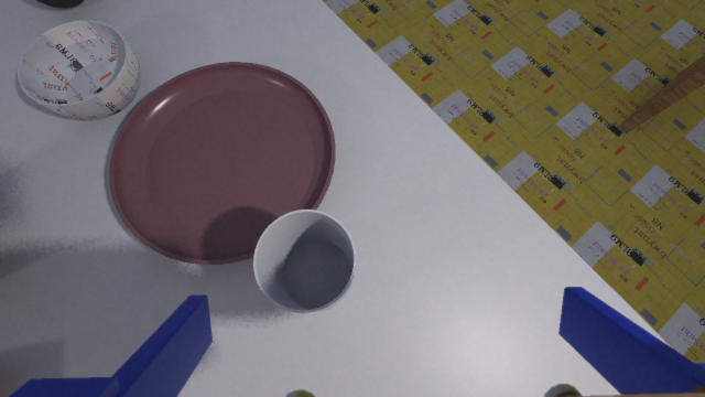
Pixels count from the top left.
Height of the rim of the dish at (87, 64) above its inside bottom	3.2 cm
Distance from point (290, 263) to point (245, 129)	12.0 cm
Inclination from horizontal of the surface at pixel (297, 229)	90°
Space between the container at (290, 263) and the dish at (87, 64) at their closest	18.6 cm
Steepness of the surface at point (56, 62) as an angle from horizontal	72°
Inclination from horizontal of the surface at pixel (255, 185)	0°
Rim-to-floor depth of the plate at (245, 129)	1.5 cm
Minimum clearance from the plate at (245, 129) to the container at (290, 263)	0.5 cm
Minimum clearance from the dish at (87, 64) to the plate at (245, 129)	1.6 cm
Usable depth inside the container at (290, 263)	7.6 cm
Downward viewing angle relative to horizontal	71°
